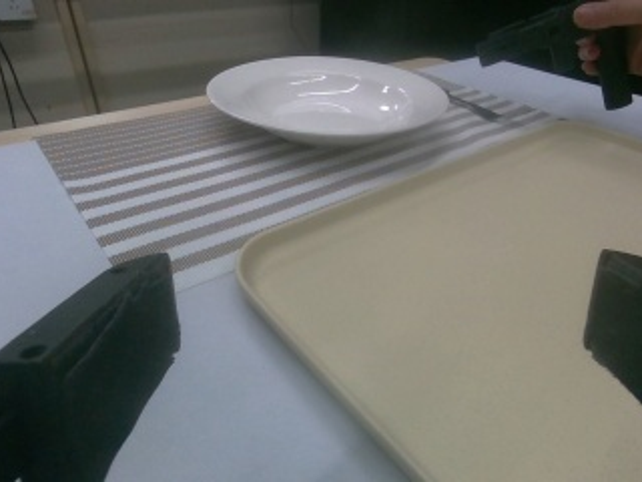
Is the spot at pixel (x=398, y=266) nearer the camera than the spot at pixel (x=386, y=193), or is it the reverse?
=> It's the spot at pixel (x=398, y=266).
Is the spot at pixel (x=606, y=448) nearer the camera than the spot at pixel (x=181, y=95), or is it the reverse?
=> It's the spot at pixel (x=606, y=448).
Is the spot at pixel (x=83, y=19) nearer the camera than the spot at pixel (x=197, y=141), or is it the reverse?
=> It's the spot at pixel (x=197, y=141).
Estimate depth: the spot at pixel (x=289, y=354). Use mm.
=> That's 194 millimeters.
how far between the spot at pixel (x=606, y=448) and the spot at pixel (x=398, y=266)
Use mm.
=> About 123 millimeters apart.
What is the direct line distance between the spot at pixel (x=386, y=193) and the spot at pixel (x=289, y=354), in mm?
=> It comes to 139 millimeters.
